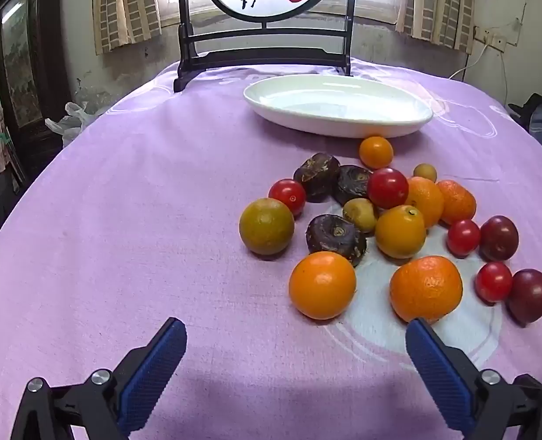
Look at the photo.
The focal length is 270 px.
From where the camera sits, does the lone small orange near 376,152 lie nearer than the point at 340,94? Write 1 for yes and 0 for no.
1
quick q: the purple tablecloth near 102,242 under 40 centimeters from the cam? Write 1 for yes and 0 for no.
1
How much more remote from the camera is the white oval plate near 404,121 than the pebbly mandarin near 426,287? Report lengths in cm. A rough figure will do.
12 centimeters.
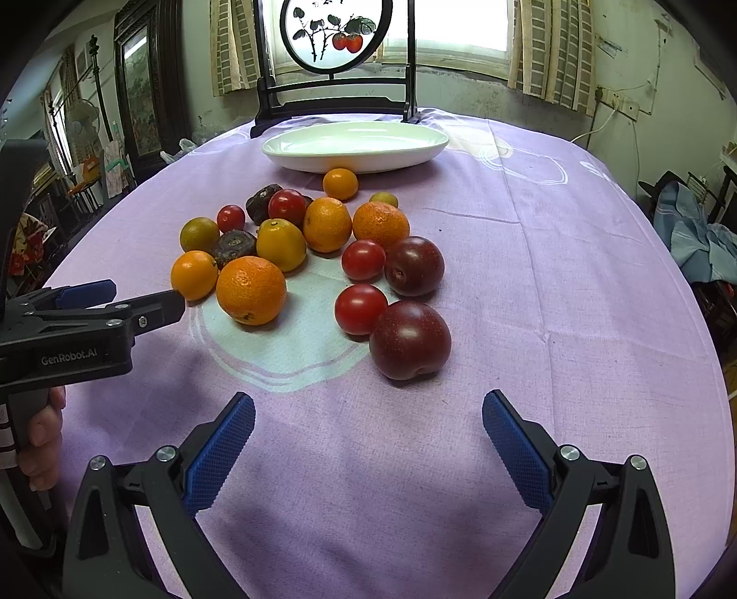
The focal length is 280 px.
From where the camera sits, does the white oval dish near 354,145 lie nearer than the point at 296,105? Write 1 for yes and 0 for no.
1
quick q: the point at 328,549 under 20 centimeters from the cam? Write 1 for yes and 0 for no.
1
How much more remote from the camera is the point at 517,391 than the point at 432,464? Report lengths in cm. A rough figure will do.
2 centimeters.
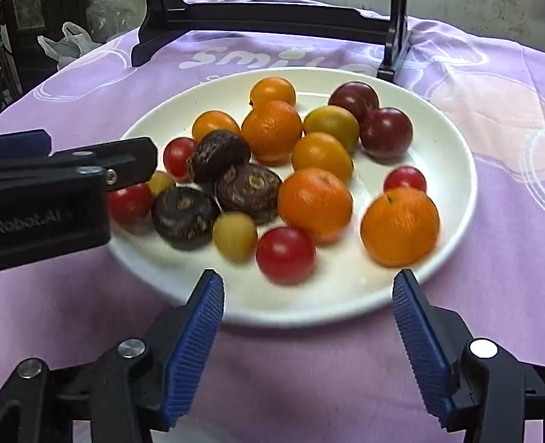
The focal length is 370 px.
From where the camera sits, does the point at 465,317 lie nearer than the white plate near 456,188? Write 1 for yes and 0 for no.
1
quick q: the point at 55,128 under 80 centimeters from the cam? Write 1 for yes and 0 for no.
1
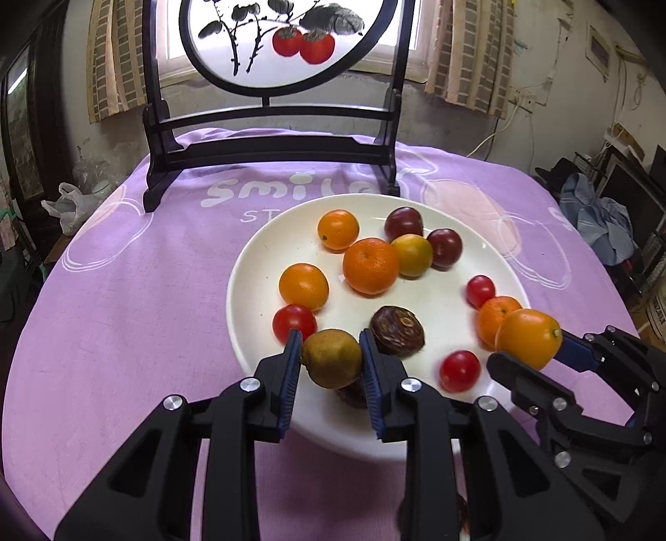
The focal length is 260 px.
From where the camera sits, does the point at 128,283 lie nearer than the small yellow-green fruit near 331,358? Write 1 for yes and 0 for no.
0
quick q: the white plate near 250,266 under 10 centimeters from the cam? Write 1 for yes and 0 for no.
0
